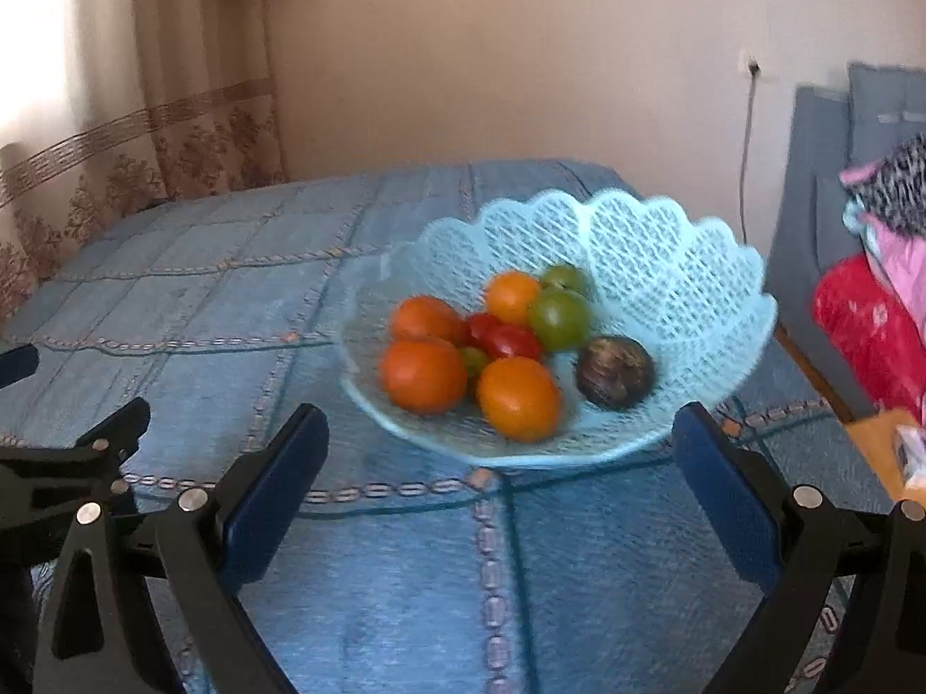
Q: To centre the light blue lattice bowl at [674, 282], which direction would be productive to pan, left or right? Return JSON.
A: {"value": "right"}
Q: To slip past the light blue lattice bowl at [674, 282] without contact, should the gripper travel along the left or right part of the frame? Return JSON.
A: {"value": "left"}
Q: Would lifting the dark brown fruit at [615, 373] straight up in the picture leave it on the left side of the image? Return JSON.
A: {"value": "no"}
